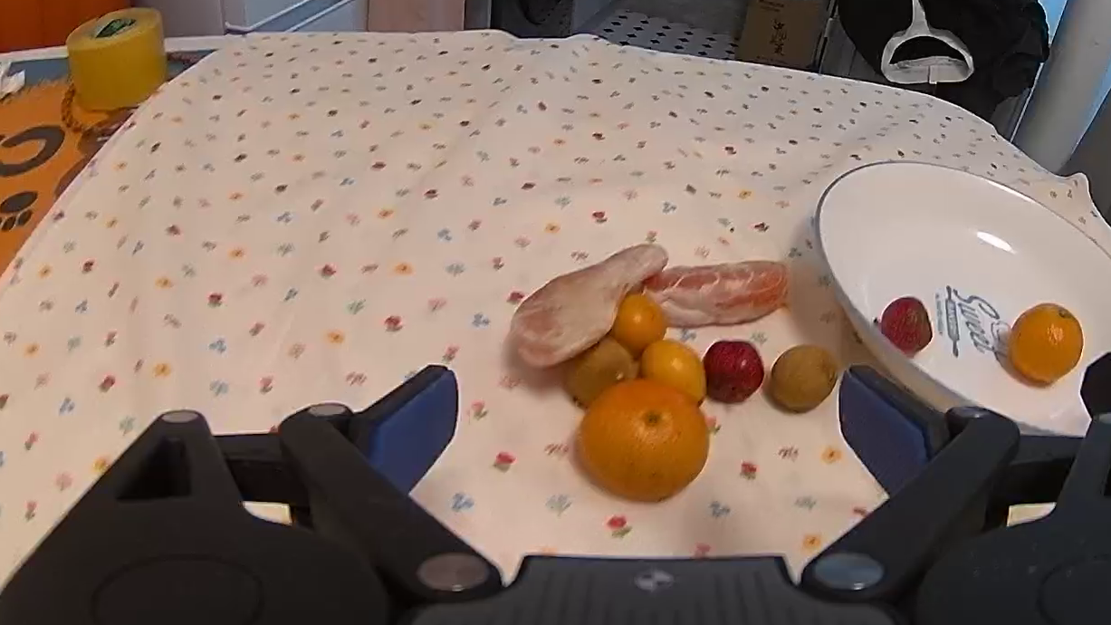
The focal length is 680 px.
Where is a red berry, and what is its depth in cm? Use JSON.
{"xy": [731, 363], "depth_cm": 25.6}
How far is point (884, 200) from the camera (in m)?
0.359
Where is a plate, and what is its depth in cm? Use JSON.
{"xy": [957, 241], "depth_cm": 36.6}
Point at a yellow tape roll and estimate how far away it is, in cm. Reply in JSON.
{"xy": [117, 52], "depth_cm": 34.6}
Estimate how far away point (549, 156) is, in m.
0.392
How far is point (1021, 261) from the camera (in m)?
0.359
